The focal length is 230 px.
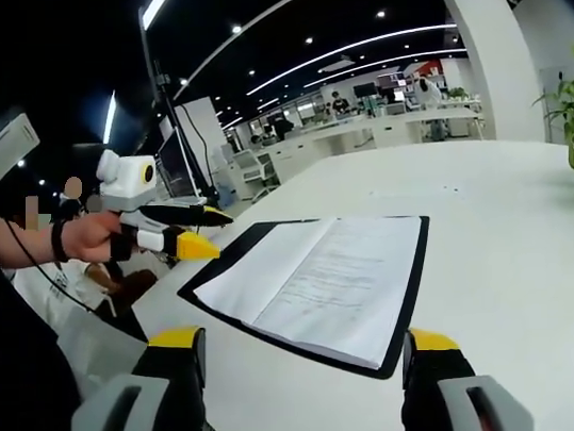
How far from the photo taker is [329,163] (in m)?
1.083

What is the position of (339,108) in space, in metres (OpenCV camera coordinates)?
(1.305, -2.829, 5.289)

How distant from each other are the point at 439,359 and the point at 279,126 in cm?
524.6

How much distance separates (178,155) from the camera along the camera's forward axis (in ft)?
2.094

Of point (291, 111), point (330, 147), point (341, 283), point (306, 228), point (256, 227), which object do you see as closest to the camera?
point (341, 283)

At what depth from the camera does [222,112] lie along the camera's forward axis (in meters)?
5.178

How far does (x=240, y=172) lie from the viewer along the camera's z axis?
3635mm

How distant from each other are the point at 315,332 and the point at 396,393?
121 mm

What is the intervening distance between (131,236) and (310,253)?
29.7 centimetres

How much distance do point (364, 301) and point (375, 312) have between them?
25 millimetres

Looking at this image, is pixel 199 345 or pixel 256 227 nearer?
pixel 199 345

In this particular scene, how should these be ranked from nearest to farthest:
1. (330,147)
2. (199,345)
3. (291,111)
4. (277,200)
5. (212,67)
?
(199,345)
(277,200)
(330,147)
(212,67)
(291,111)

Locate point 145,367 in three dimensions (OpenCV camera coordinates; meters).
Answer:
(-0.079, 0.079, 0.082)

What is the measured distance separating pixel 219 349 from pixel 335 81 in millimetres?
6763

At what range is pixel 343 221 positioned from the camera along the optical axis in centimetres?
46.3

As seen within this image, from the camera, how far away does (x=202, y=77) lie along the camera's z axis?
12.353 feet

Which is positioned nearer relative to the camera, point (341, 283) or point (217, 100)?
point (341, 283)

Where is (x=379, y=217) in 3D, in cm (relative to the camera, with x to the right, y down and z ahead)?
(18.7, 0.2, 42.9)

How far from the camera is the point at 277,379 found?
20.5cm

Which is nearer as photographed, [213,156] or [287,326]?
[287,326]

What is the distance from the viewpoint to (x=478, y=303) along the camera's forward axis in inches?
6.89

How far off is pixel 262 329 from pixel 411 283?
0.688ft

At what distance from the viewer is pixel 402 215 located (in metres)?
0.413
